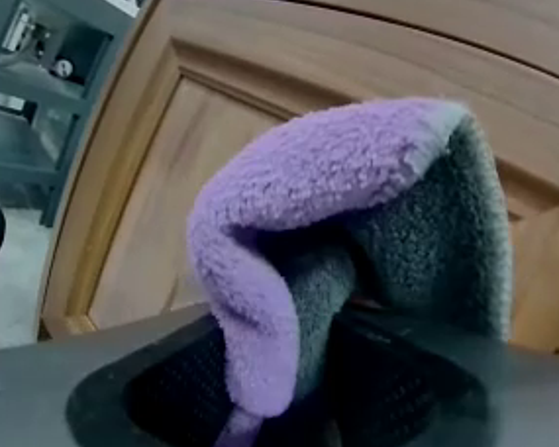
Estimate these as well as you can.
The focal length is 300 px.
Measured from the camera, the spot at (171, 212) is 150 mm away.
The image puts the spot at (281, 216) at a depth of 67 mm.
The distance between the lens and the spot at (197, 91) is 142 mm.
The estimated depth of the spot at (263, 63) from the camera is 115 mm.
The spot at (442, 2) lies at roughly 79 mm from the camera.
